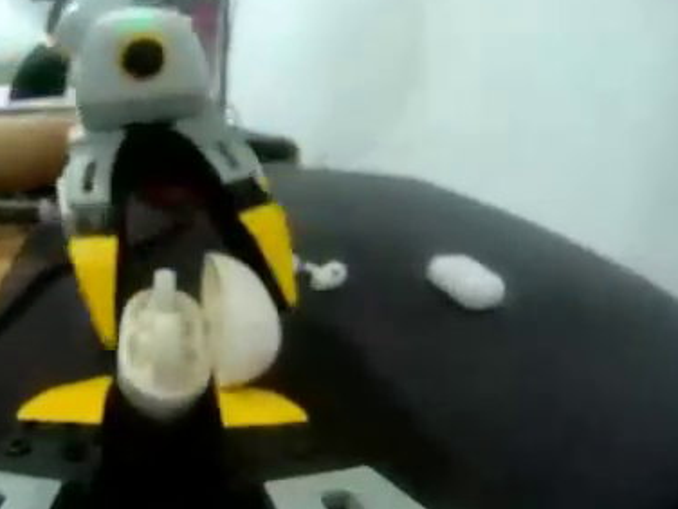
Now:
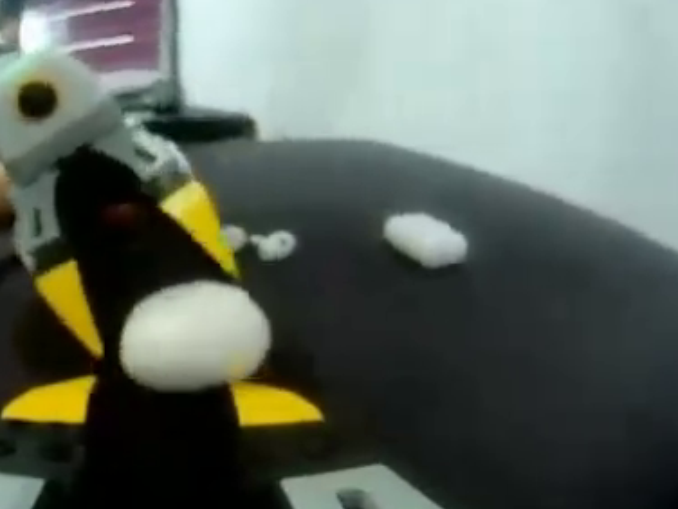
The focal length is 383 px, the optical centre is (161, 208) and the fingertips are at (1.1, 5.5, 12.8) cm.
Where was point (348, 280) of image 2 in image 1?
[395, 315]
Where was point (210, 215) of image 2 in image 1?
[280, 229]
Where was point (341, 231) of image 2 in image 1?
[388, 267]
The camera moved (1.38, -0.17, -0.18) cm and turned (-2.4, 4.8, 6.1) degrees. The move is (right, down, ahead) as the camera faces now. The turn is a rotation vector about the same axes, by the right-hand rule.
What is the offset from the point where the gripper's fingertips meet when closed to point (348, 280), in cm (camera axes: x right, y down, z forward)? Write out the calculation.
Same point in image 1: (395, 315)
Lens distortion: too large to triangulate
Estimated depth ≈ 19.2 cm
Right of the camera ≈ 10.4 cm
Down from the camera ≈ 4.0 cm
Offset = (right, down, depth) − fingertips = (10.4, 4.0, 19.2) − (1.1, 5.5, 12.8) = (9.3, -1.5, 6.4) cm
Between the fingers? no
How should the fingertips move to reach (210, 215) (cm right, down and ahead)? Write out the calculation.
Same point in image 1: (280, 229)
Lens distortion: too large to triangulate
Estimated depth ≈ 15.3 cm
Right of the camera = (x − centre x) × depth ÷ focal length = (210 − 161) × 15.3 ÷ 383 = 2.0 cm
Down from the camera = (y − centre y) × depth ÷ focal length = (215 − 208) × 15.3 ÷ 383 = 0.3 cm
Offset = (right, down, depth) − fingertips = (2.0, 0.3, 15.3) − (1.1, 5.5, 12.8) = (0.9, -5.2, 2.5) cm
Between the fingers? no
